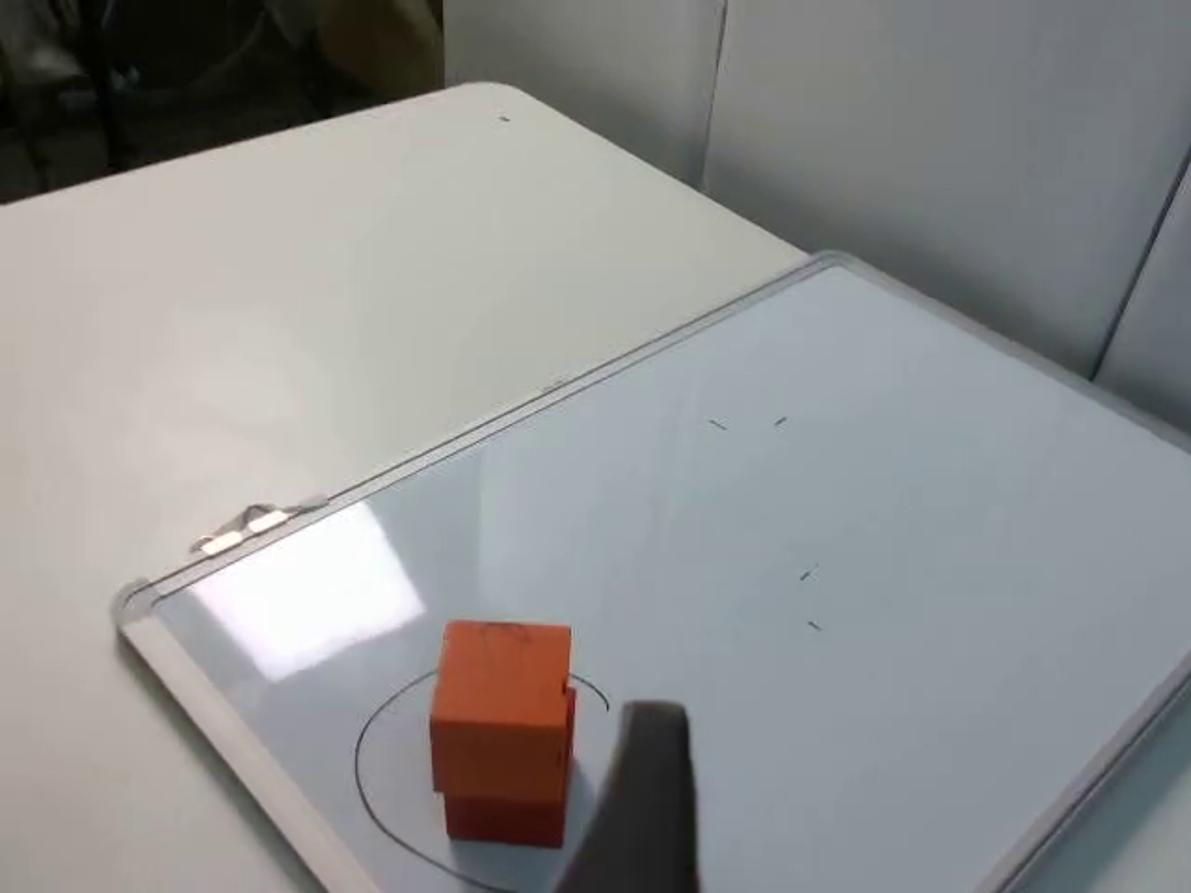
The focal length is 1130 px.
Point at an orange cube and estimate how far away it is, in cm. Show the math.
Location: (499, 698)
Edge pixels: (431, 729), (572, 737)
Span in the image = √((572 - 431)² + (737 - 729)²) = 141 px
Real span ≈ 5.2 cm
Depth = focal length × real span / span in the image = 1130 × 5.2 / 141 = 41.7 cm
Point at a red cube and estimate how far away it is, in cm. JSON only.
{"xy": [505, 815], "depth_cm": 46.7}
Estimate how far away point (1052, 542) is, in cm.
65.9
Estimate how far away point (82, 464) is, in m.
0.646
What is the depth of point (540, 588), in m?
0.598
